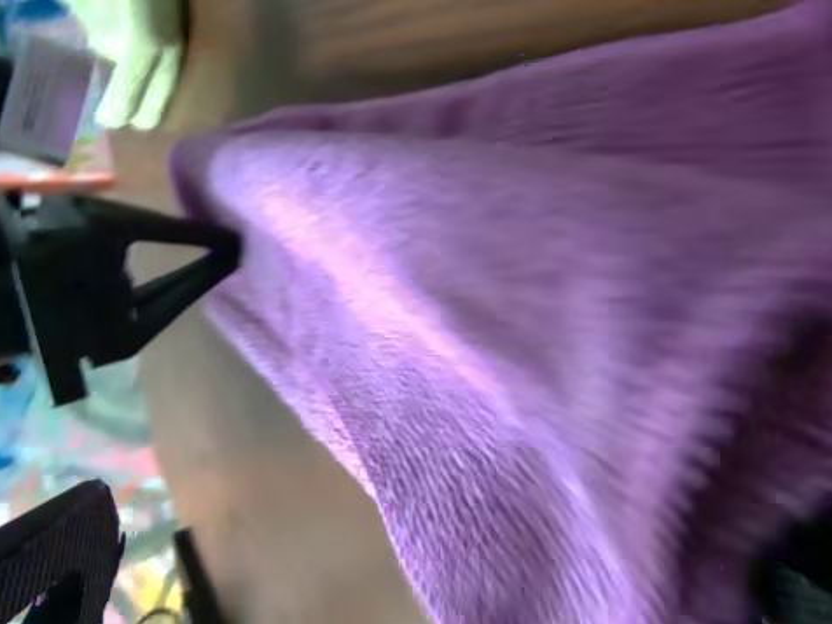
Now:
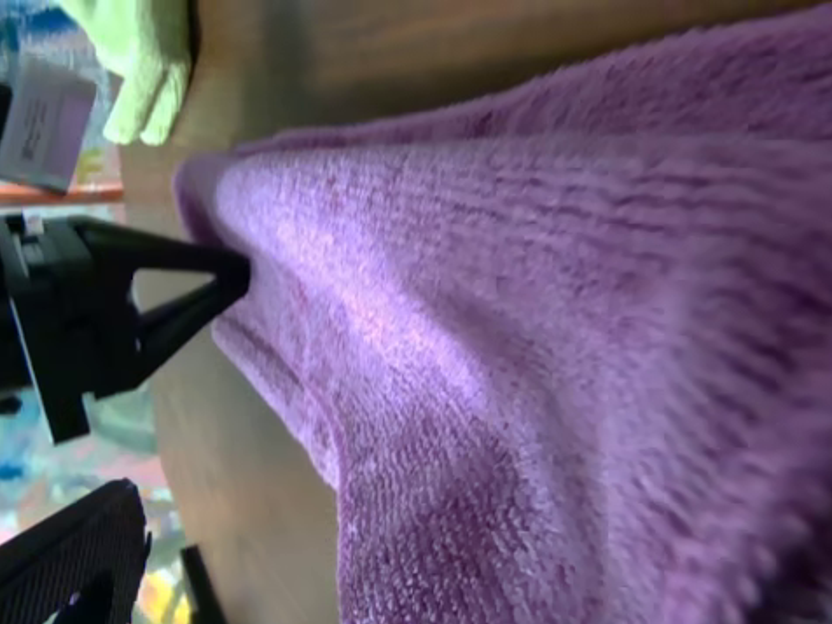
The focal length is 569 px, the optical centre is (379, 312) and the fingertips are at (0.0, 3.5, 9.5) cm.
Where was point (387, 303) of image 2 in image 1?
[366, 277]
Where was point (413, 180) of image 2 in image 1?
[387, 171]
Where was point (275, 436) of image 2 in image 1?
[266, 406]
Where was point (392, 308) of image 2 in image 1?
[371, 282]
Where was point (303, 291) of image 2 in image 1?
[292, 262]
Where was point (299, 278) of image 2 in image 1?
[289, 251]
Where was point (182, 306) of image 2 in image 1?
[176, 279]
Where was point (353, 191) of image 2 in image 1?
[336, 175]
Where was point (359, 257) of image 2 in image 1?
[342, 235]
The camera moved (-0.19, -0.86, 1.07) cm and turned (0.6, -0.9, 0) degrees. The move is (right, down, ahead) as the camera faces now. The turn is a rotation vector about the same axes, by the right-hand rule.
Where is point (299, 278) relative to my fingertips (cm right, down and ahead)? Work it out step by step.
Same point in image 1: (289, 251)
Lens distortion: small
Without the rotation = (289, 251) rotated by (-0.6, 0.9, 0) degrees = (298, 257)
Shift in y = 257 - 278 = -21 px
Pixels from centre = 257 - 312 = -55 px
Depth = (focal length × move down - pixels from centre × move ahead) / shift = (569 × (-0.86) - (-55) × 1.07) / (-21) = (-489.34 - (-58.85)) / (-21) = -430.49 / (-21) = 20.5 cm
Right of the camera = (x - centre x) × depth / focal length = (299 - 379) × 20.5 / 569 = -2.9 cm
Down from the camera = (y - centre y) × depth / focal length = (278 - 312) × 20.5 / 569 = -1.2 cm
From the fingertips = (right, down, depth) - fingertips = (-2.9, -1.2, 20.5) - (0.0, 3.5, 9.5) = (-2.9, -4.7, 11.0) cm
Is that point where the fingertips would close? no
